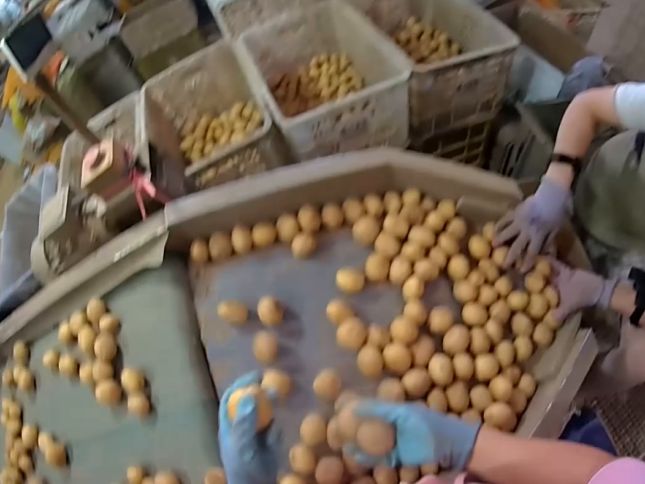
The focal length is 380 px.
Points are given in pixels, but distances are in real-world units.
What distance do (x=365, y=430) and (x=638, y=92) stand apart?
2.219 feet

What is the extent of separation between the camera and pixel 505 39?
2.736ft

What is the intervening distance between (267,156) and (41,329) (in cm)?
68.7

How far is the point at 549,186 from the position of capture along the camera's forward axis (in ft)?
1.913

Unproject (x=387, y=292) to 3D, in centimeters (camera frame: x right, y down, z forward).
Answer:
(11.3, 8.8, 65.2)

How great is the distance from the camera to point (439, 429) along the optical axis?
392 mm

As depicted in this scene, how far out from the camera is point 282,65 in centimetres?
121.6

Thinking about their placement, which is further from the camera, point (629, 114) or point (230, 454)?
point (629, 114)

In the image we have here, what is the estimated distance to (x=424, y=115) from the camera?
102.6 cm

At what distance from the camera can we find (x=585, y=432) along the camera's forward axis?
0.809m

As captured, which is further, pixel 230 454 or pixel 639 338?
pixel 639 338

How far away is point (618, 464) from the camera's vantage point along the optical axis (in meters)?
0.261

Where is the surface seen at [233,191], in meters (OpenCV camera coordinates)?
(-0.152, -0.088, 0.626)

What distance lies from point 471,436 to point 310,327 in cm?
32.3

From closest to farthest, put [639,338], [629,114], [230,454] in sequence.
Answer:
[230,454] < [629,114] < [639,338]

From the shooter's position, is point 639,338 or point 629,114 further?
point 639,338

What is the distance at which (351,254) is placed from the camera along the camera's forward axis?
2.190 ft

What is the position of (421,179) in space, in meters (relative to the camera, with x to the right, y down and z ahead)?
(0.181, -0.120, 0.684)

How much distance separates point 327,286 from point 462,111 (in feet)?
2.365

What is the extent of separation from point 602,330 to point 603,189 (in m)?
0.334

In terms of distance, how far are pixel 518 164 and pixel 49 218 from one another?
49.45 inches

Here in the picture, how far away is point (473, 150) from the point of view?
48.99 inches

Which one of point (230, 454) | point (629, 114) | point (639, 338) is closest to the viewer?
point (230, 454)
